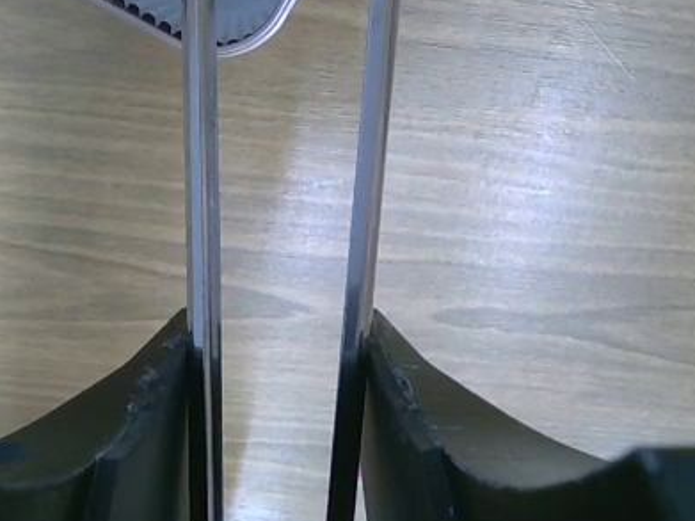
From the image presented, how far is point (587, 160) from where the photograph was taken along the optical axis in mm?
253

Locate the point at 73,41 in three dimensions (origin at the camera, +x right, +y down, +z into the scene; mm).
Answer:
(-90, -72, 220)

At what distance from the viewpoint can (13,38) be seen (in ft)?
0.71

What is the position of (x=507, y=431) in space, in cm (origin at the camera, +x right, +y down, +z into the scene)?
(1.9, 2.1, 8.6)

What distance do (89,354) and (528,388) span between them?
7.07 inches

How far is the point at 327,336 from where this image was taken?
0.906 ft

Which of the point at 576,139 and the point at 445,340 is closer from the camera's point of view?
the point at 576,139

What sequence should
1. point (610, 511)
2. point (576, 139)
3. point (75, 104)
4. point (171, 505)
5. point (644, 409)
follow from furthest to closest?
point (644, 409)
point (576, 139)
point (75, 104)
point (171, 505)
point (610, 511)

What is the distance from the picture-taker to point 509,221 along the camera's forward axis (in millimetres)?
261

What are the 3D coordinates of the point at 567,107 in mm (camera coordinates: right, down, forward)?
(75, -53, 244)

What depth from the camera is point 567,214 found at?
0.26 meters

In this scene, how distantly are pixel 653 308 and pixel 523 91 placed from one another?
0.346 ft

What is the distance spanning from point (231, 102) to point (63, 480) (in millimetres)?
192

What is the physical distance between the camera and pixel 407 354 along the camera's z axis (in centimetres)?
11.6

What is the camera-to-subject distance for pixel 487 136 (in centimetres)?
24.6

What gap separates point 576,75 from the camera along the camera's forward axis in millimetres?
239

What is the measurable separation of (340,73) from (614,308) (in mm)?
142

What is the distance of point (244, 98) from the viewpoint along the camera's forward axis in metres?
0.23

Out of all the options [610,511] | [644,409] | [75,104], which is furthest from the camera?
[644,409]

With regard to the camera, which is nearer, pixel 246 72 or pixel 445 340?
pixel 246 72

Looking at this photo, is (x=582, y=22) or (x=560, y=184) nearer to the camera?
(x=582, y=22)

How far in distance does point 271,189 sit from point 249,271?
34mm

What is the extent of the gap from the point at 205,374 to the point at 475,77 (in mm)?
155
